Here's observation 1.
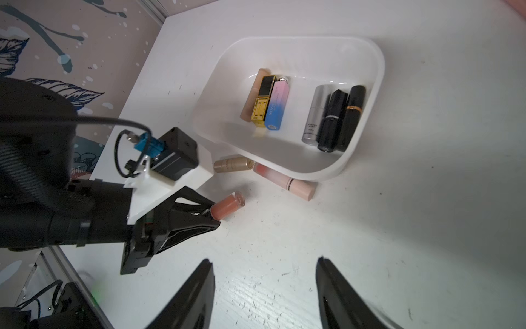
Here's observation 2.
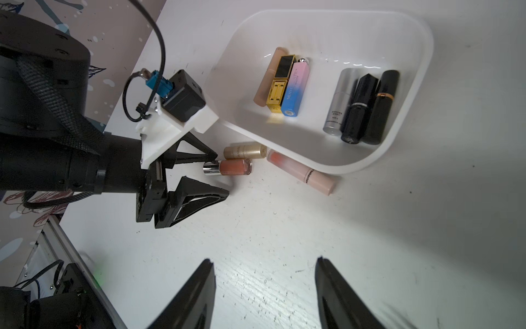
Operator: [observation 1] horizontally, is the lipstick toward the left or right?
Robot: right
